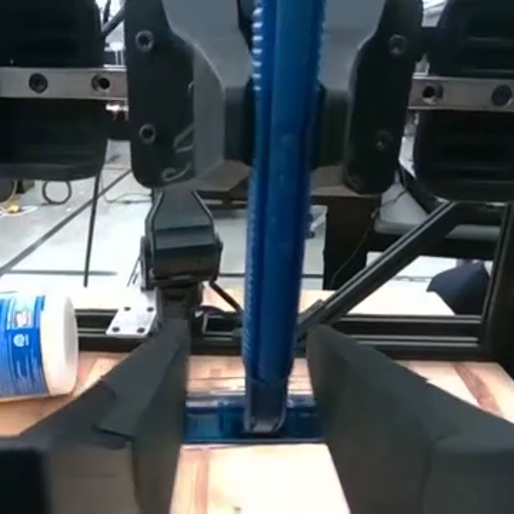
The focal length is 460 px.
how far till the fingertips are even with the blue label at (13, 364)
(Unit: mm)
~261 mm

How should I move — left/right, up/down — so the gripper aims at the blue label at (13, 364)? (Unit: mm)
left by 185 mm, down by 174 mm

